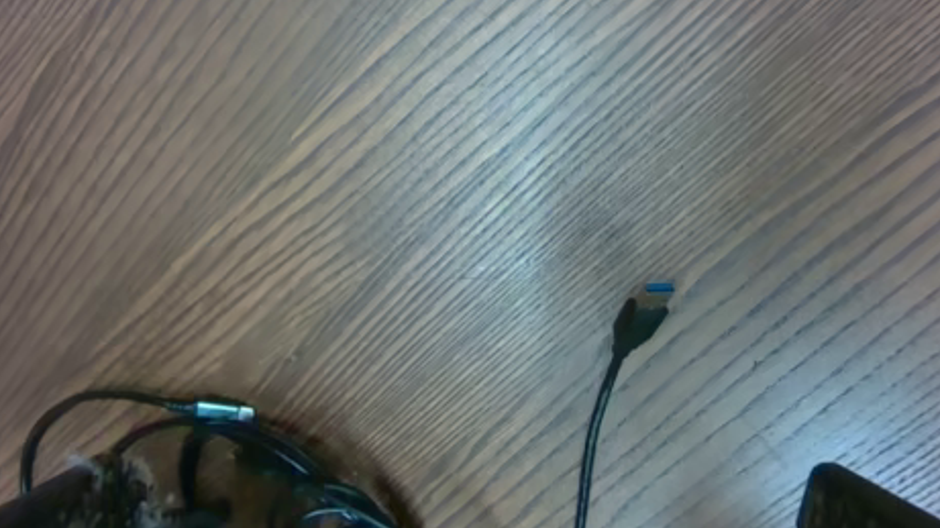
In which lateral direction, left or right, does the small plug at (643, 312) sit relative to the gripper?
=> The small plug at (643, 312)? right.
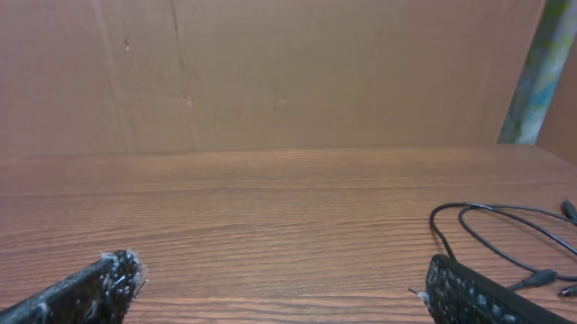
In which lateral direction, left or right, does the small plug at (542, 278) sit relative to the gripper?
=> The small plug at (542, 278)? right.
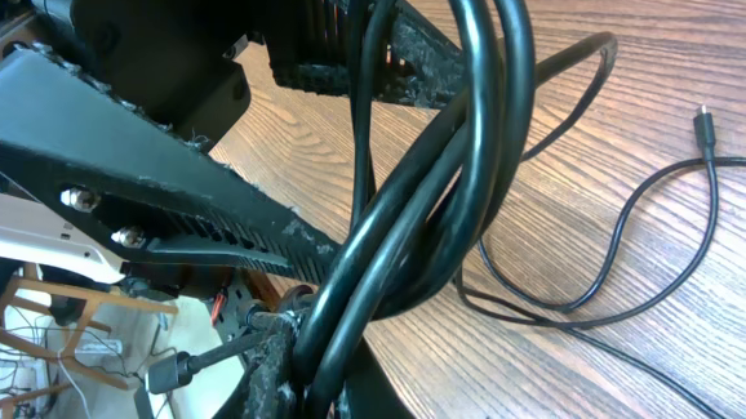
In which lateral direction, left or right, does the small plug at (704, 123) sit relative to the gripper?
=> The small plug at (704, 123)? right.
